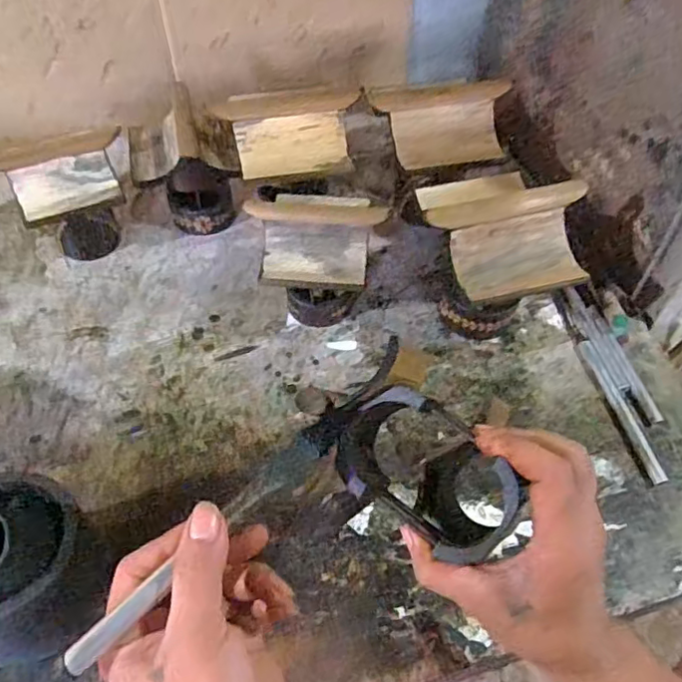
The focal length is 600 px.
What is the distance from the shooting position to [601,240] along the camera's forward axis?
65.0 centimetres

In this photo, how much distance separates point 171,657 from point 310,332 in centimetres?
39.7

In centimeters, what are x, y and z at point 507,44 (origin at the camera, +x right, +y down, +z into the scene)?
(20.3, -35.7, 76.2)

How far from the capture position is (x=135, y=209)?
732mm

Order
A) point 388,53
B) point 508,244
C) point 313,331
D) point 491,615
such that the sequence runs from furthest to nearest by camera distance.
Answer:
point 388,53
point 313,331
point 508,244
point 491,615

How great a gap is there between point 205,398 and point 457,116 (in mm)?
387

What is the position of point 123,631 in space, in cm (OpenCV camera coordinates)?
(-10.6, 14.2, 27.9)

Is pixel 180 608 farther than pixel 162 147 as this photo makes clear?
No

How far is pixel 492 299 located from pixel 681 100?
0.23 metres

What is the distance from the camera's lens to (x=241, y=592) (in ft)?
1.00

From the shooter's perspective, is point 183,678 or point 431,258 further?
point 431,258

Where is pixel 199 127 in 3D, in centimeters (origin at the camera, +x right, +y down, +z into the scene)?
(-15.1, -22.7, 67.6)

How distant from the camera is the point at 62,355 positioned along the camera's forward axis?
0.60 m

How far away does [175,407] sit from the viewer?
0.56m

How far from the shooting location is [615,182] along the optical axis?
0.62m

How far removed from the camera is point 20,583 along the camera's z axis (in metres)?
0.37

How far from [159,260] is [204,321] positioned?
0.11 m

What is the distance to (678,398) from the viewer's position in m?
0.56

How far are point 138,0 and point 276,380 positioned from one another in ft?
1.55

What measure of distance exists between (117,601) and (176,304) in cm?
39.7

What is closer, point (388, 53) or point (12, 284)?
point (12, 284)

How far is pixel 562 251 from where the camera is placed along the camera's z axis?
535 millimetres

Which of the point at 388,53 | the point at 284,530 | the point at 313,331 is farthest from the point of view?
the point at 388,53
